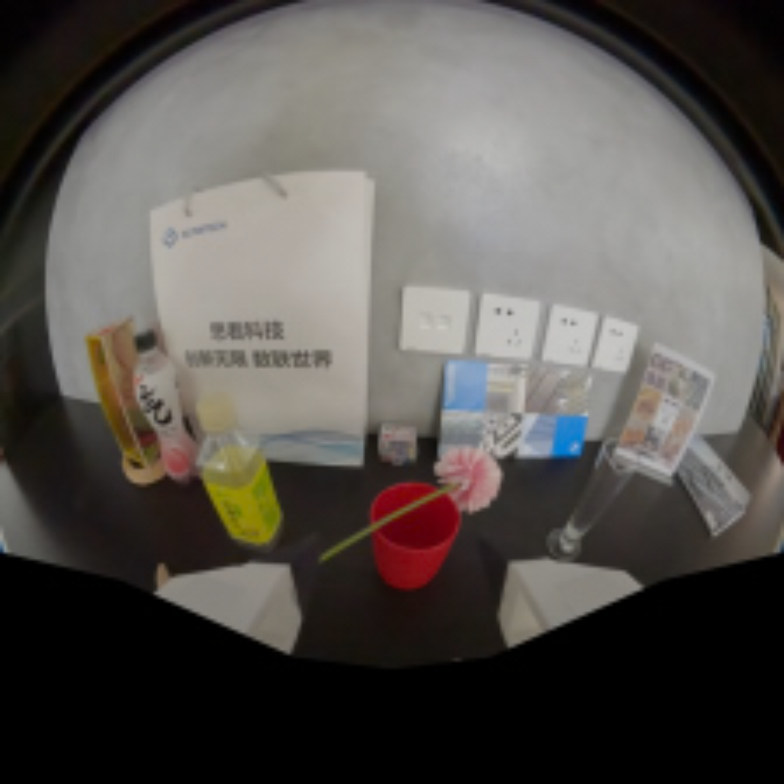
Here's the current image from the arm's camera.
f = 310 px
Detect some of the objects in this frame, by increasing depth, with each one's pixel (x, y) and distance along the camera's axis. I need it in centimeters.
- clear glass vase: [610, 474]; 21.3 cm
- yellow drink bottle: [236, 470]; 21.8 cm
- pink flower: [477, 477]; 25.9 cm
- white pink bottle: [155, 383]; 26.5 cm
- white paper bag: [260, 285]; 27.2 cm
- red cup: [411, 547]; 30.1 cm
- white wall socket: [572, 334]; 38.1 cm
- white wall socket: [509, 327]; 38.1 cm
- white wall socket: [432, 320]; 38.1 cm
- white wall socket: [614, 351]; 38.9 cm
- small white box: [397, 446]; 42.0 cm

